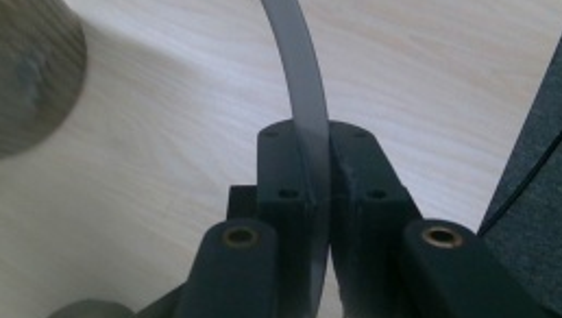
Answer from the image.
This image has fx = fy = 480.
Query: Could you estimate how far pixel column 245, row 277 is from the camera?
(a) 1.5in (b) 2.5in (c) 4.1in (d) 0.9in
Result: b
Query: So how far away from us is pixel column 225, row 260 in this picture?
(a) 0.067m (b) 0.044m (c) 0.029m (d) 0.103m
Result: a
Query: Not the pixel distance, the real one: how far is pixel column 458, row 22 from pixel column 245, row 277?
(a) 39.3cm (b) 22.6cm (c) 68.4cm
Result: a
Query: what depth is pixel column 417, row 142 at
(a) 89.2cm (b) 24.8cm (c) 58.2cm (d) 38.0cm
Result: d
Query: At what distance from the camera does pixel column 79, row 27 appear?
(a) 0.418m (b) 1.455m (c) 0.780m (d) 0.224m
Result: a
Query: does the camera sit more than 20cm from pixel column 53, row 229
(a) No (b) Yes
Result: b
